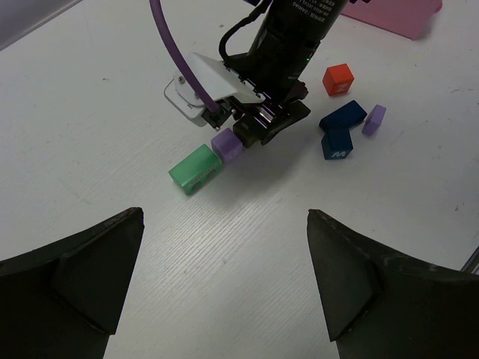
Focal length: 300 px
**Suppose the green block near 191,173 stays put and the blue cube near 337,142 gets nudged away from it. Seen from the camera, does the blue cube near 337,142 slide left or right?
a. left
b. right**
b.

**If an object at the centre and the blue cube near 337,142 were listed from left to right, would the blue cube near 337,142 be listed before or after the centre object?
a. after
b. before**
a.

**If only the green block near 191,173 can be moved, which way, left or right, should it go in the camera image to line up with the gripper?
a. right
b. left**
a.

